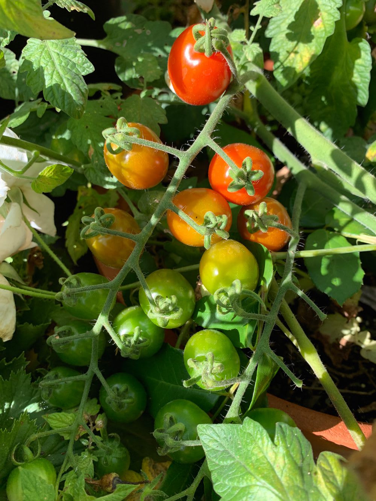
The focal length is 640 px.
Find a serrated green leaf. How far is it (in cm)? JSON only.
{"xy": [58, 73], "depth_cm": 25.0}
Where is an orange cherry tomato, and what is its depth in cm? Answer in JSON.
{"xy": [138, 162], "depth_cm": 25.3}
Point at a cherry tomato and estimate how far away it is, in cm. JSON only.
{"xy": [196, 71], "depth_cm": 24.5}
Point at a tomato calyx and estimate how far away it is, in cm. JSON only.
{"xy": [244, 177], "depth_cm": 22.6}
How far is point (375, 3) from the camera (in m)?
0.316
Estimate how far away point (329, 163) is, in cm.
28.6
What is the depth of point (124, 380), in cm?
26.6
